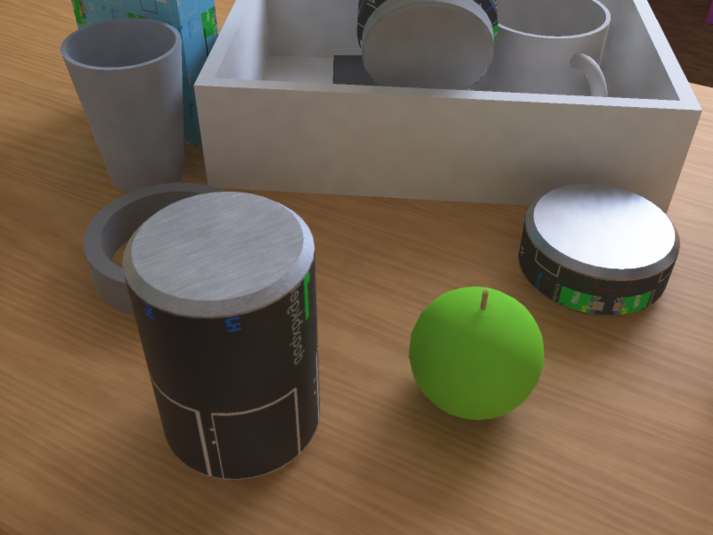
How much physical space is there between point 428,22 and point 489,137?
7.8 centimetres

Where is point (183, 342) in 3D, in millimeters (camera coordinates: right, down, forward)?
(-64, 28, 284)

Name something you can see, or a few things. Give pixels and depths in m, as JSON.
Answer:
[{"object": "cup", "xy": [131, 97], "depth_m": 0.452}, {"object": "can", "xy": [228, 330], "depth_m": 0.279}]

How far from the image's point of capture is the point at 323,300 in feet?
1.421

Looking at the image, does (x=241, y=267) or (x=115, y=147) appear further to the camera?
(x=115, y=147)

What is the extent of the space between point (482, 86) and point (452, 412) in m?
0.271

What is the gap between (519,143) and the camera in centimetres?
47.2

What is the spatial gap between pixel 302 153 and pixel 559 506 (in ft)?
0.867

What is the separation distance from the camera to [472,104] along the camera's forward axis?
1.499 feet

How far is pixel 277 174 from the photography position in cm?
50.2

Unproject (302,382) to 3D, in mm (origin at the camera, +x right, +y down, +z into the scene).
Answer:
(-23, 49, 324)

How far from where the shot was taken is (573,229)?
427mm

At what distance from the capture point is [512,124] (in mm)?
463

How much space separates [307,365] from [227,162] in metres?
0.217

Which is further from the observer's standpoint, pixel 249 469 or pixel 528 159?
pixel 528 159

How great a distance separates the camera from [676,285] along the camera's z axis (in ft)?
1.460

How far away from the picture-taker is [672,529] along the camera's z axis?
329 mm
